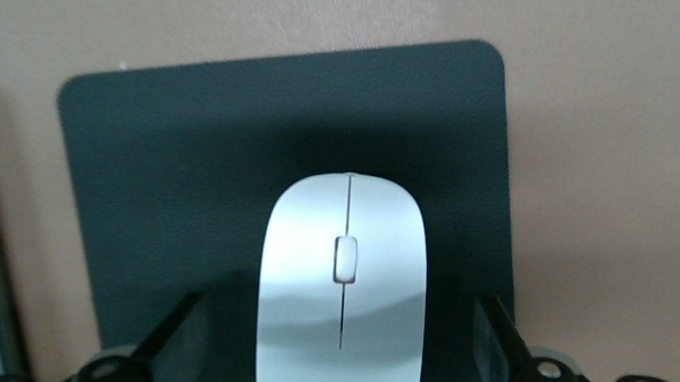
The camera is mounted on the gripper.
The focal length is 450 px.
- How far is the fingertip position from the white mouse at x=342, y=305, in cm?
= 1.8
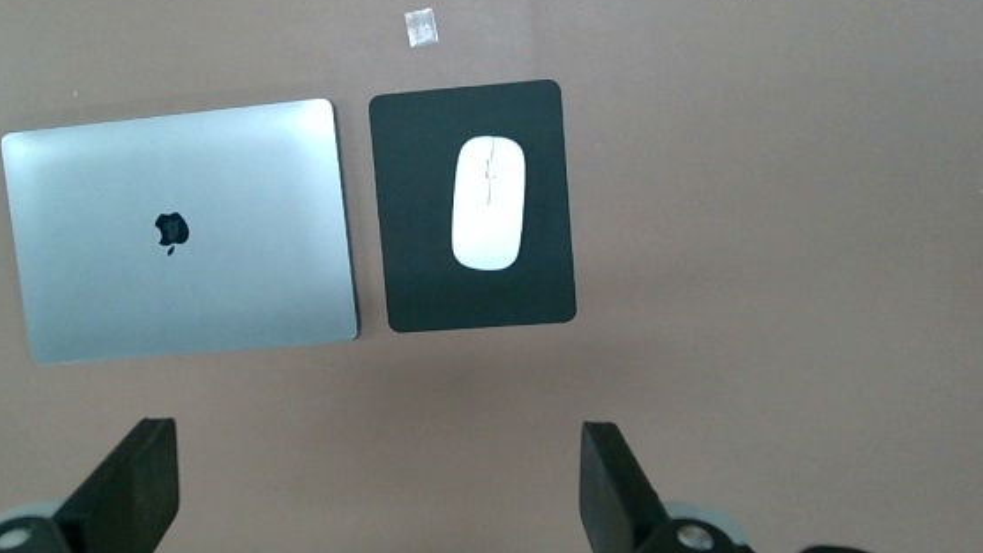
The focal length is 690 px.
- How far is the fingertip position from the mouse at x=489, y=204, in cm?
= 42.3
